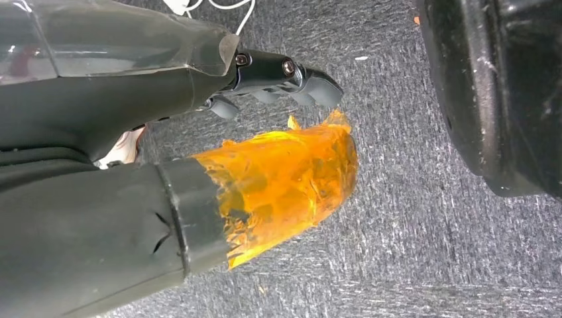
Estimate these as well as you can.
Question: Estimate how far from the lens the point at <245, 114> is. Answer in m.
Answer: About 0.721 metres.

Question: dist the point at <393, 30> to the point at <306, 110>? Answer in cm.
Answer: About 23.3 centimetres.

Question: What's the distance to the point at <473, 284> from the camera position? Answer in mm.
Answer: About 506 millimetres.

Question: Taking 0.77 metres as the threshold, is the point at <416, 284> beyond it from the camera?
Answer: Nope.

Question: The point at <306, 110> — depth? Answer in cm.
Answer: About 64.3 centimetres.

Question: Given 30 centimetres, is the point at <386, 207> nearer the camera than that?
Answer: Nope.

